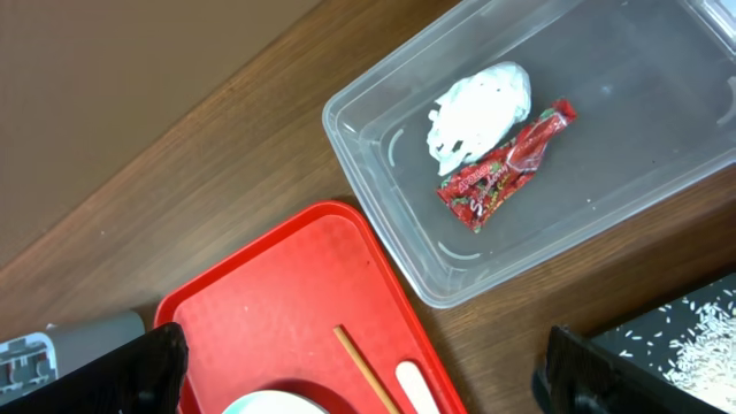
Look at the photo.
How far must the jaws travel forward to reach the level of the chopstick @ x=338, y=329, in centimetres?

approx. 22.4cm

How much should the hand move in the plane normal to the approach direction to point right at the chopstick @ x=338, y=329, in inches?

left 1.1in / down 8.0in

